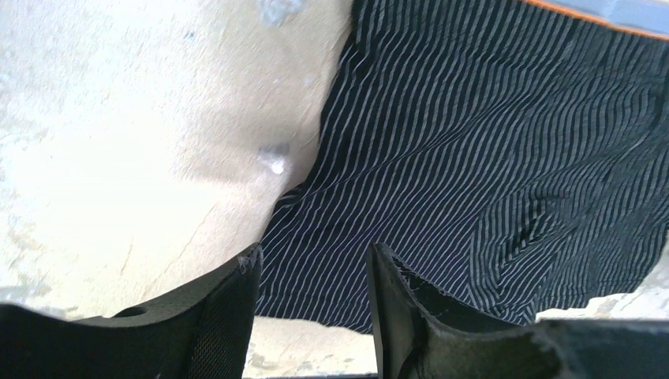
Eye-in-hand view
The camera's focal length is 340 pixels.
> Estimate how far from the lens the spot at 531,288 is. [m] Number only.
0.275
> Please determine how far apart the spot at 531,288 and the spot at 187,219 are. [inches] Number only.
10.4
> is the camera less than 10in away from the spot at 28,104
yes
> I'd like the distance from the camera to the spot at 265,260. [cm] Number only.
20.3
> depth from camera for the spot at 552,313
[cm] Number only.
30.6
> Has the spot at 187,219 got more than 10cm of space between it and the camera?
yes
